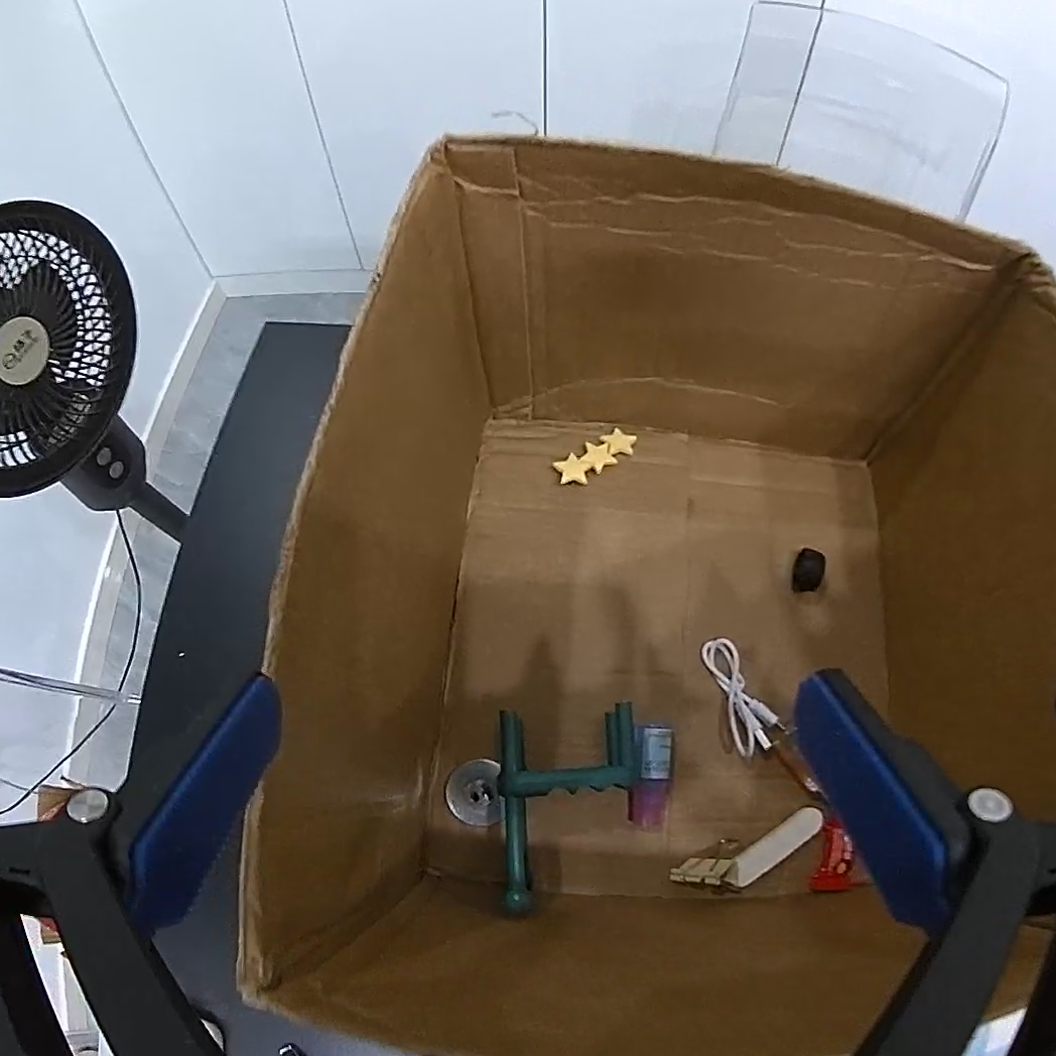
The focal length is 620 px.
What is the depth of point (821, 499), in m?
0.361
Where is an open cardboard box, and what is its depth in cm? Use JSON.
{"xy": [374, 553], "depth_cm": 19.9}
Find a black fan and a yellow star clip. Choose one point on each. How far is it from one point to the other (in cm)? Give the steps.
Black fan: at (16, 352), depth ≈ 32.1 cm
Yellow star clip: at (596, 455), depth ≈ 37.0 cm
Difference across the image ≈ 41.9 cm
Depth difference = 37.0 - 32.1 = 4.9 cm
Straight-line distance = √(difference across the image² + depth difference²) = √(41.9² + 4.9²) = 42.2 cm
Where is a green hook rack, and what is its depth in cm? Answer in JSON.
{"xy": [560, 781], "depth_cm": 24.5}
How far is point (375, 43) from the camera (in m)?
0.778
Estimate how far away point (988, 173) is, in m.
0.809
